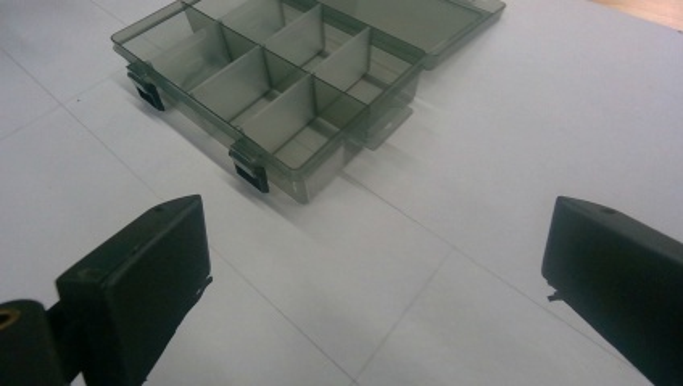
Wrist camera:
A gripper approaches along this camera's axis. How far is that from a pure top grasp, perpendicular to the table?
Approximately 31°
